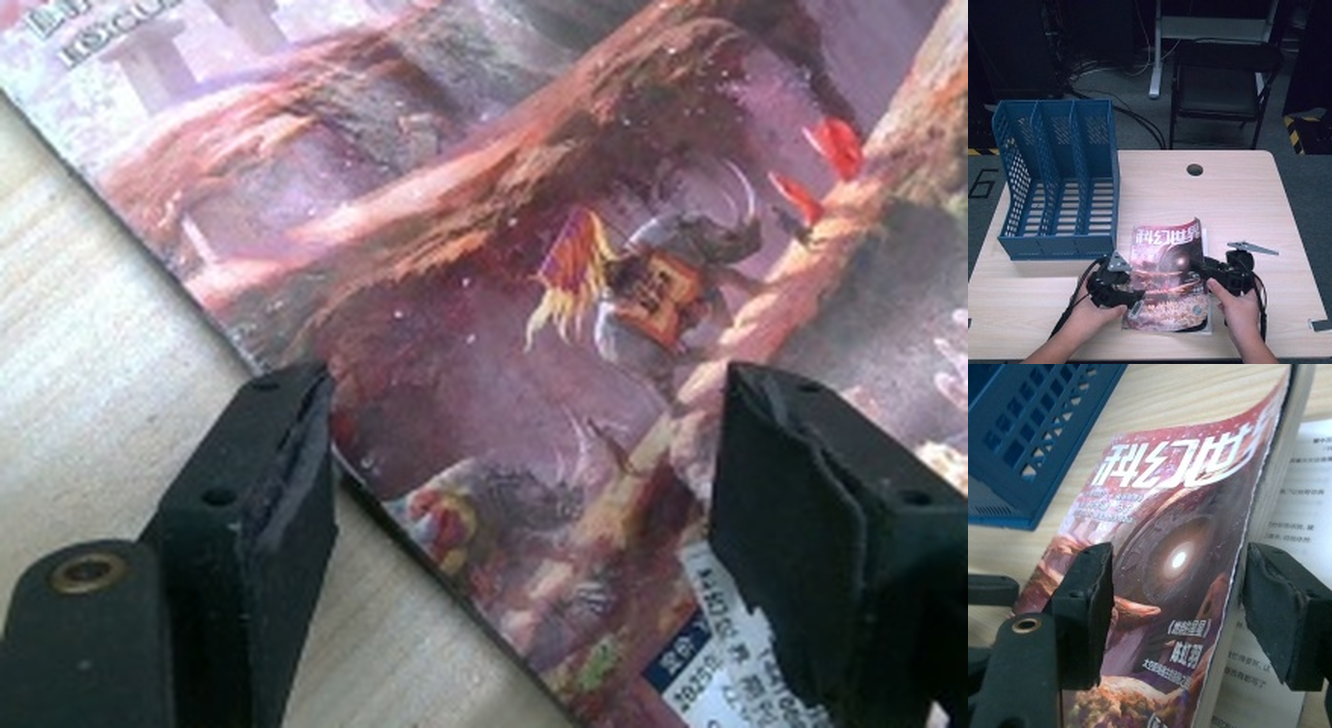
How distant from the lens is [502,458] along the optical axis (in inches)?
4.38

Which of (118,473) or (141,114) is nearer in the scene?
(118,473)

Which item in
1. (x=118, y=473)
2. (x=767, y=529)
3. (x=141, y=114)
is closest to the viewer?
(x=767, y=529)

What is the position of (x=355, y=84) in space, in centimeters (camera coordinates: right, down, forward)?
(-2.1, -4.6, 13.5)

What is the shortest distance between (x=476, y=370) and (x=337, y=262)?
2.7cm

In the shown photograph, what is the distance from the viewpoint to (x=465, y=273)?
12.2 centimetres

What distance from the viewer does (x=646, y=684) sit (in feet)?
0.340

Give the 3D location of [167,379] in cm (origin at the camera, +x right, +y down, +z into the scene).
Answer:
(-4.4, 0.2, 11.2)

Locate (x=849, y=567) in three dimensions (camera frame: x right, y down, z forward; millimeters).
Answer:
(32, 18, 73)

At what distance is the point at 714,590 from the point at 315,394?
0.196ft

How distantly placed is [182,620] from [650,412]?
0.238 ft

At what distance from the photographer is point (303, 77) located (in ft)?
0.439

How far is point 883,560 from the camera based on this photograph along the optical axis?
70mm

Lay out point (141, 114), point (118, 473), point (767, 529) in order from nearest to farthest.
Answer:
point (767, 529), point (118, 473), point (141, 114)

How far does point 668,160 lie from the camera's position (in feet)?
0.438

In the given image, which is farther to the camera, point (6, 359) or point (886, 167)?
point (886, 167)

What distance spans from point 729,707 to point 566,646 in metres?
0.022

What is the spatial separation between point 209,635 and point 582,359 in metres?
0.068

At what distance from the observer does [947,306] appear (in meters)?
0.131

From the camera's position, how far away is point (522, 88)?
0.137 m

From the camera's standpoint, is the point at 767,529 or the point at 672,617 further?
the point at 672,617

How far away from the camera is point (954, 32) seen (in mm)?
152

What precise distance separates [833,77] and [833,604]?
4.12 inches
